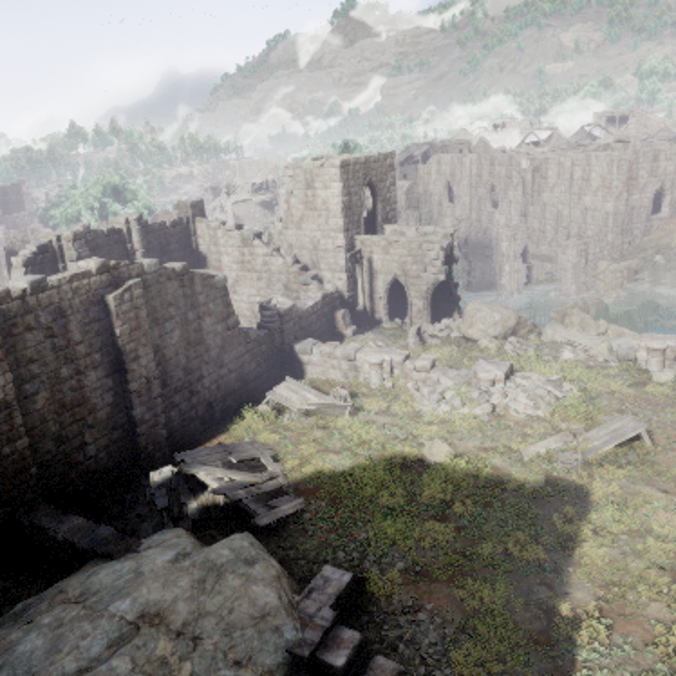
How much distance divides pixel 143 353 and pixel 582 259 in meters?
42.2

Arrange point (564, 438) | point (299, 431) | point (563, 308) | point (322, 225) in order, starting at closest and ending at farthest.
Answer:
1. point (564, 438)
2. point (299, 431)
3. point (322, 225)
4. point (563, 308)

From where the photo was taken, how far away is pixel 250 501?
1639cm

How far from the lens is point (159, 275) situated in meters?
20.0

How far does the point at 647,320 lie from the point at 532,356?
17547mm

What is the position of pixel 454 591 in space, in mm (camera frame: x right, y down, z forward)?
(2511, 5591, 13037)

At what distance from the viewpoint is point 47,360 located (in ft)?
53.9

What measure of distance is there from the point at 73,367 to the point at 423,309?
21.6 m

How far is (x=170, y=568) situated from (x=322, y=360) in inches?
603

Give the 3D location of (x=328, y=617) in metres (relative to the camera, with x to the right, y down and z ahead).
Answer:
(-0.25, 5.62, 11.71)

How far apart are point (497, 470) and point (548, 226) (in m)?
45.2

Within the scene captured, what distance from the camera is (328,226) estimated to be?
3523 centimetres

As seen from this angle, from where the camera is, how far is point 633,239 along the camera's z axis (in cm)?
5231

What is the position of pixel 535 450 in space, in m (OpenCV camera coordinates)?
(6.02, 3.47, 18.42)

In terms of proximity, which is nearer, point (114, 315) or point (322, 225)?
point (114, 315)

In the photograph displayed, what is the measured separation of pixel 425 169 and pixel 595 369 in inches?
2176

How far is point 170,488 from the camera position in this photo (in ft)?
57.4

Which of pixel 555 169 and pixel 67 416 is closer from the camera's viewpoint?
pixel 67 416

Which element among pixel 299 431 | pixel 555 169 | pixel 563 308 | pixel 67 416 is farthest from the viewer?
pixel 555 169

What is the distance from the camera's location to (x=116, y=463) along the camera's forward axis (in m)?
19.2

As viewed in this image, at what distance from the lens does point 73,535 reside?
1462 cm

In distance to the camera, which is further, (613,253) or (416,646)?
(613,253)

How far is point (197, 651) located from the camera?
10617 millimetres
